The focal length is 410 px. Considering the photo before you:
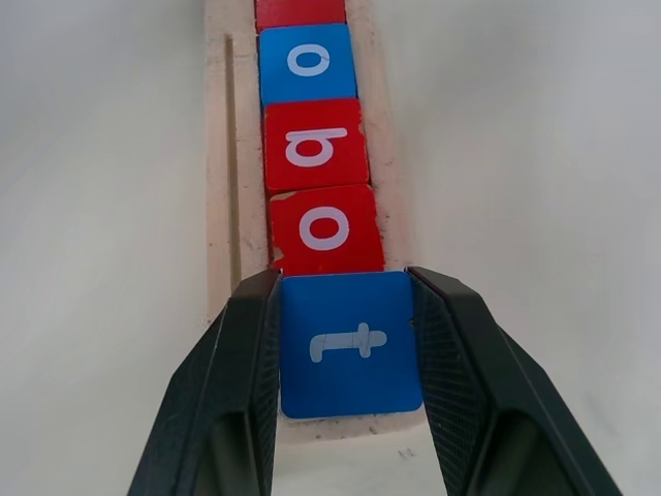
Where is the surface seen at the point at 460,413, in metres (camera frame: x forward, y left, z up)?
(0.064, -0.022, -0.026)

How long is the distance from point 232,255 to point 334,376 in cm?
4.6

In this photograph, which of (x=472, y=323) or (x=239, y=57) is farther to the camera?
(x=239, y=57)

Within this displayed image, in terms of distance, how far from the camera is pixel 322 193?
0.115m

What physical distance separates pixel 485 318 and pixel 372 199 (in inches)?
2.06

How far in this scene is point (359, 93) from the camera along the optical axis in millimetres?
133

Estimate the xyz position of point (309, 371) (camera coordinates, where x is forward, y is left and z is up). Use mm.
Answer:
(89, 3, -27)

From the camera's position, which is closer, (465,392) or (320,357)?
(465,392)

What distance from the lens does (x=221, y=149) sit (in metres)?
0.126

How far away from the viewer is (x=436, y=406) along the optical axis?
7.9cm

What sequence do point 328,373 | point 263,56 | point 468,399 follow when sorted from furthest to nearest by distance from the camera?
point 263,56 > point 328,373 > point 468,399

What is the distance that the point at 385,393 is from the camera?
0.090 metres

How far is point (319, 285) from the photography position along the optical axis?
93mm

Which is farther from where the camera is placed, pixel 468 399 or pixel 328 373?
pixel 328 373

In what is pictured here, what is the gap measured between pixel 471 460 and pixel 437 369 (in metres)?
0.017

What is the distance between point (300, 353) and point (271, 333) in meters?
0.016

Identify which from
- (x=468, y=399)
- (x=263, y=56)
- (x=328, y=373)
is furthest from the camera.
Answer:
(x=263, y=56)

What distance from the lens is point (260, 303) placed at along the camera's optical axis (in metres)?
0.077

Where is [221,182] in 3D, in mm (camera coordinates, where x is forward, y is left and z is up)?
(122, 31, 19)

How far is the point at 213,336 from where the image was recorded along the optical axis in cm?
7.1

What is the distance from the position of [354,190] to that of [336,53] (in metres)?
0.048

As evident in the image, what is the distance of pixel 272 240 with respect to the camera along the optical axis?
0.114m
